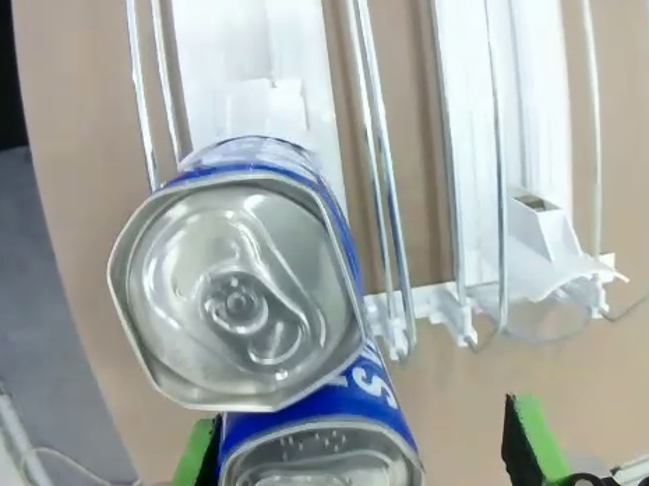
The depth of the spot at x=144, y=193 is 9.0 in.
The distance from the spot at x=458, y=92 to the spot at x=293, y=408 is 6.6 in.
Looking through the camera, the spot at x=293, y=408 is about 4.3 in away.
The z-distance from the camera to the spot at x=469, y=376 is 10.6 in.
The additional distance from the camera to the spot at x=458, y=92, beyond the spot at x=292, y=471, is 4.3 in.
